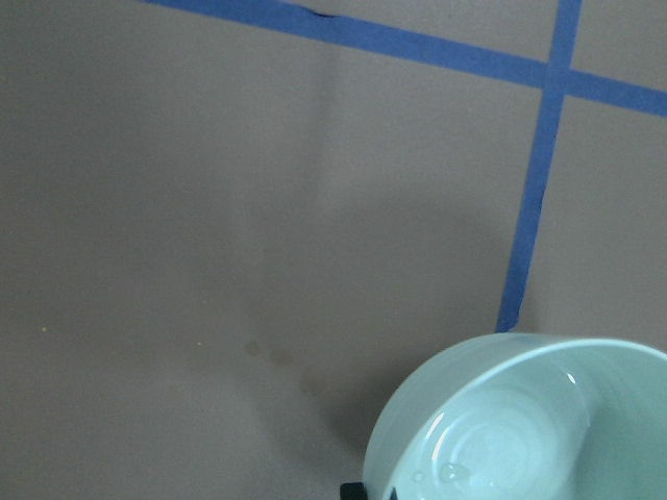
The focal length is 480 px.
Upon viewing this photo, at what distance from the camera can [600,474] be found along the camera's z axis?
0.632ft

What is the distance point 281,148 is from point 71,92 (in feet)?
0.23

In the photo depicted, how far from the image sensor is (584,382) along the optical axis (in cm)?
19.0

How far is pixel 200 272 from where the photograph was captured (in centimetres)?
17.2

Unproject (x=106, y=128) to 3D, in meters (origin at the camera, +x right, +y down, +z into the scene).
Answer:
(-0.074, -0.041, 0.159)

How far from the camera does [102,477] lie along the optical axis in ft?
0.58

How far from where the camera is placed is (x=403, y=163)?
17.9 cm

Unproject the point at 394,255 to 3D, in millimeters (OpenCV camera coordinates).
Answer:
(23, 1, 185)

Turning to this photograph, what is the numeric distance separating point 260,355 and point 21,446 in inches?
3.49

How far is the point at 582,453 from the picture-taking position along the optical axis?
0.651 ft

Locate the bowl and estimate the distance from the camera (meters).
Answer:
[521,427], 0.193 meters

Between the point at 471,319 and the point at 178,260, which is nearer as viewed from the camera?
the point at 178,260

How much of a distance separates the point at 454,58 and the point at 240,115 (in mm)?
80

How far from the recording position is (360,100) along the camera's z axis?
0.17m

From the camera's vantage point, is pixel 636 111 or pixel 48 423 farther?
pixel 636 111

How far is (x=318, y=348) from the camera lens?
0.606 feet

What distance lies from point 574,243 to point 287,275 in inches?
4.67
